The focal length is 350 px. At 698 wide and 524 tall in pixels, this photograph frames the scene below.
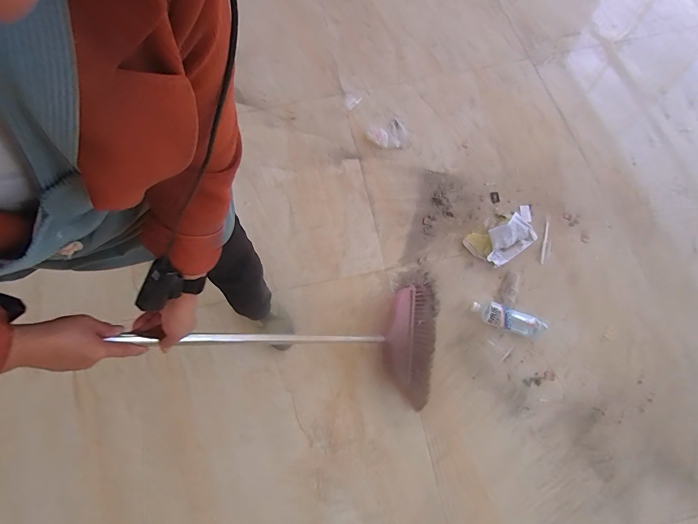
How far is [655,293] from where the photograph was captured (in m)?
1.03

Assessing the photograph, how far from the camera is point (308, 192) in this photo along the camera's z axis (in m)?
1.26

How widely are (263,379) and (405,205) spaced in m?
0.73

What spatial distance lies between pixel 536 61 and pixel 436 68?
378 mm

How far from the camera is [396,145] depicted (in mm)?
1288

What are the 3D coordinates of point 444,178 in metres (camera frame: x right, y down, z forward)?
(0.342, -0.297, 1.238)

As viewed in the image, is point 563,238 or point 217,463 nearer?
point 217,463

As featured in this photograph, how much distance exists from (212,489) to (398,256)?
86.0cm

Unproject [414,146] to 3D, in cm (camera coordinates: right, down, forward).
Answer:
(24.4, -43.0, 129.3)

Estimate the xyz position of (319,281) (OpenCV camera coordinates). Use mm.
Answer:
(-99, 65, 1157)

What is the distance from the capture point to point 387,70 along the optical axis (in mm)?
1434

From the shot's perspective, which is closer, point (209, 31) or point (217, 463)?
point (209, 31)

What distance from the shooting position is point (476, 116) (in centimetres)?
131.0

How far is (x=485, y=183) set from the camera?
3.957 feet

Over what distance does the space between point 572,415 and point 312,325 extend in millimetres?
776

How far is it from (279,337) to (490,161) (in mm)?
982

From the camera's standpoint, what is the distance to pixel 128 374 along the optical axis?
3.405ft

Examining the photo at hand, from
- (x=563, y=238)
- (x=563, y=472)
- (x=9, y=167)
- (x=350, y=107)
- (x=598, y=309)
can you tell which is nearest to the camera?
(x=9, y=167)

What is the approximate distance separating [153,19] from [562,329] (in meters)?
1.16

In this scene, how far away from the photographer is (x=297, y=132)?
1340mm

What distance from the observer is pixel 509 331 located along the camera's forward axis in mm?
1021

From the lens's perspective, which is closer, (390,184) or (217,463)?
(217,463)

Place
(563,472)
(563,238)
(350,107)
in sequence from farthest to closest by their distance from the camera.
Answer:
(350,107)
(563,238)
(563,472)
